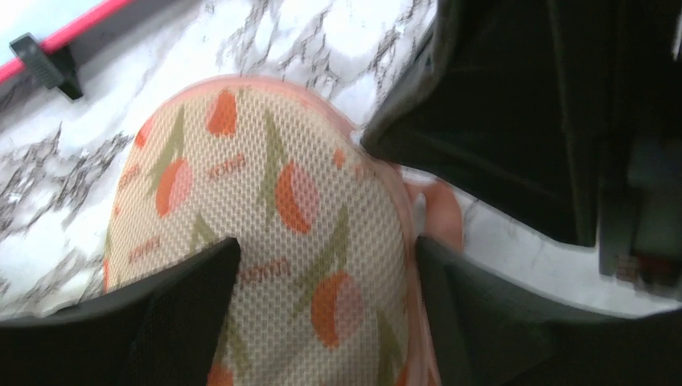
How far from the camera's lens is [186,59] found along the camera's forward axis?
235mm

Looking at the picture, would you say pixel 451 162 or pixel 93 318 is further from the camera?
pixel 451 162

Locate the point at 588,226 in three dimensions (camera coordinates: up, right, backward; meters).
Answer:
(-0.006, 0.053, -0.074)

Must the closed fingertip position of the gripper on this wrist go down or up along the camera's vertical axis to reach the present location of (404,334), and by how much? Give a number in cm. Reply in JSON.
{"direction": "down", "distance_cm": 3.8}

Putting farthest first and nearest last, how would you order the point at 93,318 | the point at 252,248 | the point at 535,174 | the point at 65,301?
the point at 65,301 > the point at 252,248 > the point at 535,174 > the point at 93,318

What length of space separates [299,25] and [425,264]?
18.1cm

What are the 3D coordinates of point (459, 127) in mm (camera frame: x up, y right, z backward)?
(18, 30, -91)

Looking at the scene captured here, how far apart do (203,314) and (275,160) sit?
0.065 metres

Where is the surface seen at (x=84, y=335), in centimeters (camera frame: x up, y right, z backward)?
(-2.3, -4.3, -5.7)

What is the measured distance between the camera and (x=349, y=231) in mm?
136

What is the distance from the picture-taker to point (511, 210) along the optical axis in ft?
0.325

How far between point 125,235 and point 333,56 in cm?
15.6

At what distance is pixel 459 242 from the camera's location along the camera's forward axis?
7.48 inches

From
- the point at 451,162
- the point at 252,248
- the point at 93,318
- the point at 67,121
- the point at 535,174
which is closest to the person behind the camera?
the point at 93,318

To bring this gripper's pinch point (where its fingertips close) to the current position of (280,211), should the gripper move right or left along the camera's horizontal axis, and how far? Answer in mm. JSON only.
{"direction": "left", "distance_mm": 18}

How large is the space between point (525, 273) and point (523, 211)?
0.347ft

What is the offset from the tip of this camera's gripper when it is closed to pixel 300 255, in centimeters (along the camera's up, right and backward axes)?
(-0.4, -1.0, 1.3)

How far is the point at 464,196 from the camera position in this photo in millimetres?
195

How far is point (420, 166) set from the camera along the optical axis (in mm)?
121

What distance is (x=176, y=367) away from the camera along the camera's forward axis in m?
0.088

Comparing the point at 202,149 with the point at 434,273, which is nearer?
the point at 434,273

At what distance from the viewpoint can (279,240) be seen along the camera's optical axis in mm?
137

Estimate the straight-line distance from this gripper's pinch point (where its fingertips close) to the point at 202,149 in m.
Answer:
0.070

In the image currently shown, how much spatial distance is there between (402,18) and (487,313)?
201mm

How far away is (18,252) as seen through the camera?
0.739 ft

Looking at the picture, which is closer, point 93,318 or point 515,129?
point 93,318
